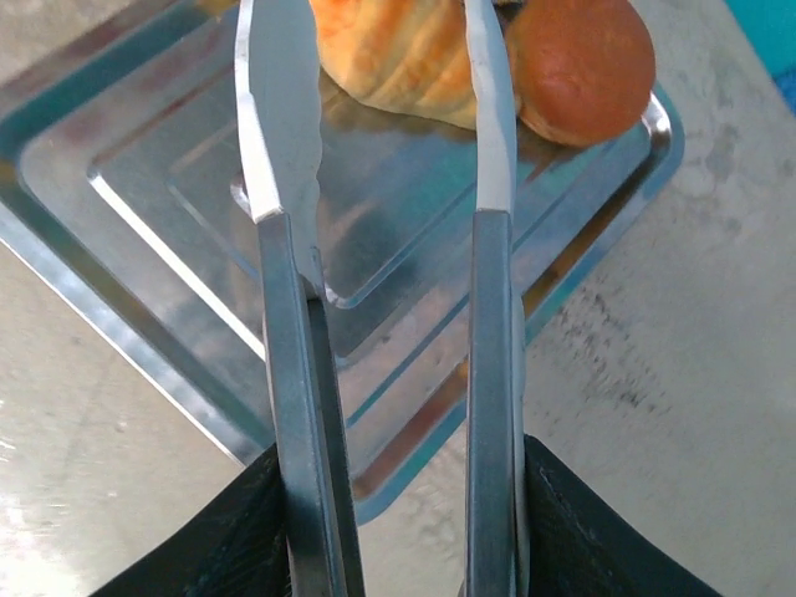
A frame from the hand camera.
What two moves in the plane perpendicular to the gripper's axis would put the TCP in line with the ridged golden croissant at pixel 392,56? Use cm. Left: 0.7 centimeters and up: 6.7 centimeters
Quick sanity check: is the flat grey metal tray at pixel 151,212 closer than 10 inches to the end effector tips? Yes
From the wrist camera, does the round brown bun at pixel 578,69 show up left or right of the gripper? Right
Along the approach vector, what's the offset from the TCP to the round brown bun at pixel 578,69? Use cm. 22.3 centimeters
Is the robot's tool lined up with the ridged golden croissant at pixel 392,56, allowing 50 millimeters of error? No
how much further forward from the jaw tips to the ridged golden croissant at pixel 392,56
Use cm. 18.6 centimeters
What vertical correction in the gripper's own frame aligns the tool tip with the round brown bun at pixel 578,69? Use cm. Up: 6.0 centimeters
